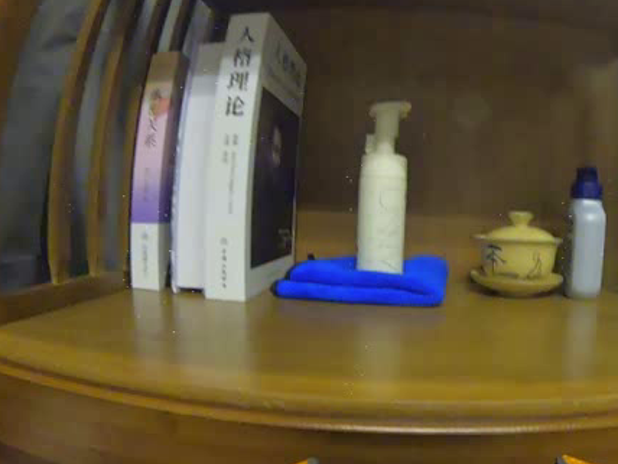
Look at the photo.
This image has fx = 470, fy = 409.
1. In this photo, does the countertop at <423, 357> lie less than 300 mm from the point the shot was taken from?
Yes.
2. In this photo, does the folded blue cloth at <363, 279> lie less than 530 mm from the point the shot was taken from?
Yes.
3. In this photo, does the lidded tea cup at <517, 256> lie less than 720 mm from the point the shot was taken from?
Yes.
